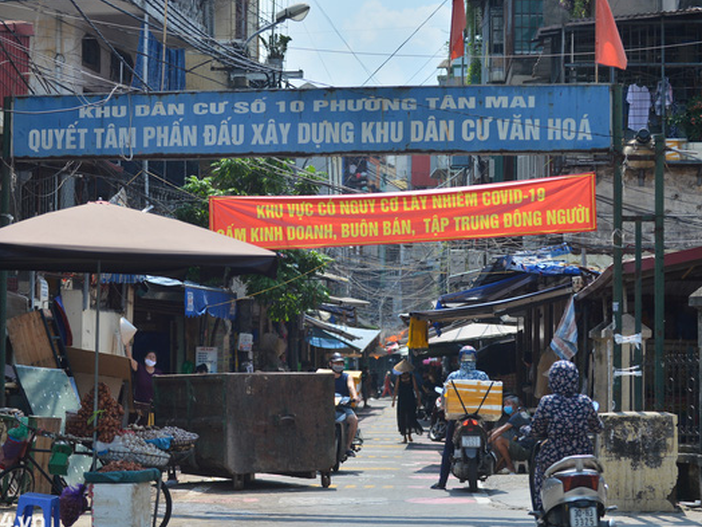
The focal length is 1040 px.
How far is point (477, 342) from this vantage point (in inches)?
1585

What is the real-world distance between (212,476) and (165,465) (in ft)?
16.3

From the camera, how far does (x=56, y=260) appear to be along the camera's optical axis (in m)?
9.94

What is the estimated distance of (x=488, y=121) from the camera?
12.6 m

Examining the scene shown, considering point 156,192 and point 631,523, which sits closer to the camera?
point 631,523

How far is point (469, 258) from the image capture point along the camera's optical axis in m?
40.7

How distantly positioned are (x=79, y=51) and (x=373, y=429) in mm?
13932

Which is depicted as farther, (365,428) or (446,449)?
(365,428)

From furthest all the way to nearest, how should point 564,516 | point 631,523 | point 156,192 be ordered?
point 156,192
point 631,523
point 564,516

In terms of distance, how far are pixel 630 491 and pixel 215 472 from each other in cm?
512

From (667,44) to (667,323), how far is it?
858 cm

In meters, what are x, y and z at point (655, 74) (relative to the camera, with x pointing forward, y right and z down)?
(24.51, 7.11, -4.41)

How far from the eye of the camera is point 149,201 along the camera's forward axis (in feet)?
83.7

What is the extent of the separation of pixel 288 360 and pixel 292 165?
1097cm

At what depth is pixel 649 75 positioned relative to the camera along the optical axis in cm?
2422

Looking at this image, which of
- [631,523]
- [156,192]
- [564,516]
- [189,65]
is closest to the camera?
[564,516]

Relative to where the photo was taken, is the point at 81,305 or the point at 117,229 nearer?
the point at 117,229

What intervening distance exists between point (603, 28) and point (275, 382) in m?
6.41

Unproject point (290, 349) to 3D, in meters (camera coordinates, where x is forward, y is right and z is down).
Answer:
(38.33, -2.25, 3.16)

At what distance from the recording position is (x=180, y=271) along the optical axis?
10415 millimetres

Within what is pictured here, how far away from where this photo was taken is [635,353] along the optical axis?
1204 centimetres

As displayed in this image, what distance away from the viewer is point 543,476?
861 cm

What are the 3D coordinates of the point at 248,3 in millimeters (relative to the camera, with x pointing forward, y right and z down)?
(36610, -3617, -9173)
